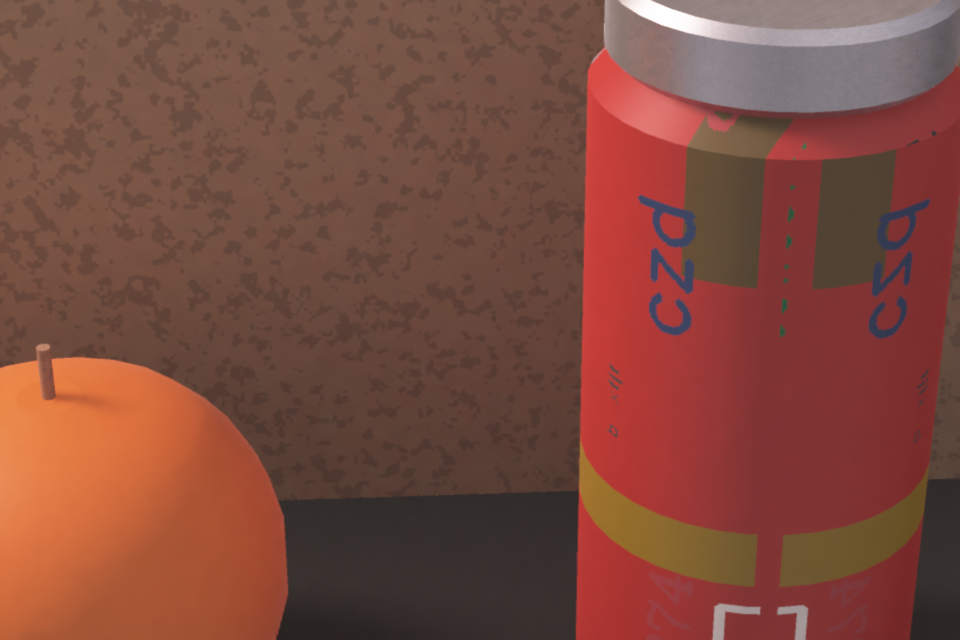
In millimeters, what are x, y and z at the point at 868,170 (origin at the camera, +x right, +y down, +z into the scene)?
(61, -24, 348)

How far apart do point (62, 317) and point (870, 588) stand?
7.29 inches

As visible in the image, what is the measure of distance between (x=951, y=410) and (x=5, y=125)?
0.217 metres

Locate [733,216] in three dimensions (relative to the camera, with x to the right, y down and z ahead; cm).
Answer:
(4.1, -1.7, 35.2)

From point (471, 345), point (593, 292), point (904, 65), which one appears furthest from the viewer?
point (471, 345)

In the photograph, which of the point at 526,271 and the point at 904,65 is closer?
the point at 904,65

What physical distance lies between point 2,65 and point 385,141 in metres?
0.079

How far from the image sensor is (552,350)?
0.484 meters

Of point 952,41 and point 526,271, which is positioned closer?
point 952,41

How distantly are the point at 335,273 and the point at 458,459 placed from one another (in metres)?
0.055

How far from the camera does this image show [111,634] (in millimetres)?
375

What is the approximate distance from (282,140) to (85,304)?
0.058 meters

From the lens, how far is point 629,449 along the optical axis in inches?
15.16

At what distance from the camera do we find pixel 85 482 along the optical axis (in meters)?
0.379

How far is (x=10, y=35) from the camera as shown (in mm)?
442

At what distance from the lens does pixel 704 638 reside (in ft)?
1.290

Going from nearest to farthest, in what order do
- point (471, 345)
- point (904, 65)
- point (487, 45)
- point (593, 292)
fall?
point (904, 65), point (593, 292), point (487, 45), point (471, 345)

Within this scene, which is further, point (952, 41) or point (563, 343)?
point (563, 343)

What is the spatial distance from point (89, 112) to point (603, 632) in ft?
0.491

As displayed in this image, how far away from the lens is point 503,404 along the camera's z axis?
0.490 m

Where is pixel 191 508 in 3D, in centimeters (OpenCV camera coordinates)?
(-5.0, 3.3, 38.5)

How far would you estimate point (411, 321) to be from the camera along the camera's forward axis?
479 mm

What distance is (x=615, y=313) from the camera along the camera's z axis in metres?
0.376
